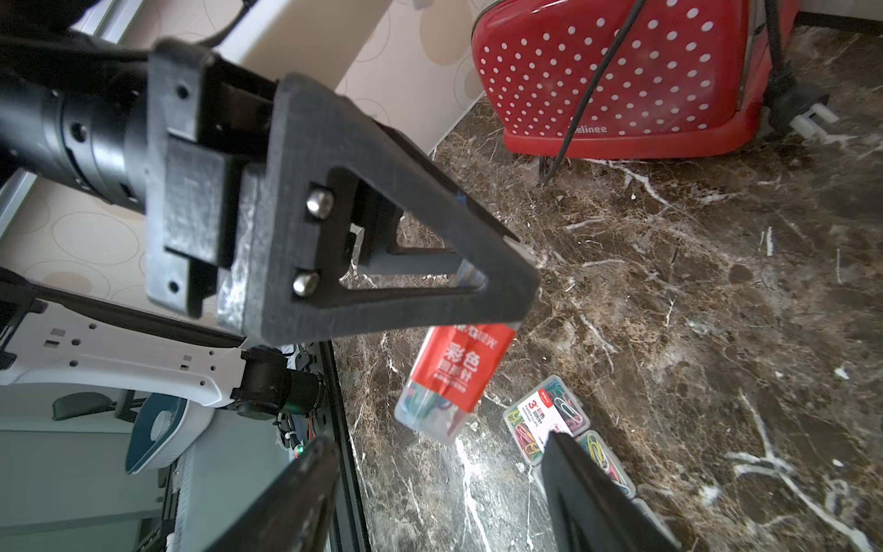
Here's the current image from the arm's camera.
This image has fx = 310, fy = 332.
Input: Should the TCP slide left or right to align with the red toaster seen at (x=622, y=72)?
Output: With respect to the fingers, the red toaster seen at (x=622, y=72) is located on the right.
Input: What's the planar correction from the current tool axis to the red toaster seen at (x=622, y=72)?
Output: The alignment correction needed for the red toaster seen at (x=622, y=72) in the gripper's own frame is 6.3 in to the right and 4.5 in up.
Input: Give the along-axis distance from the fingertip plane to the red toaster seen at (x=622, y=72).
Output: The approach-axis offset between the TCP and the red toaster seen at (x=622, y=72) is 10.3 in.
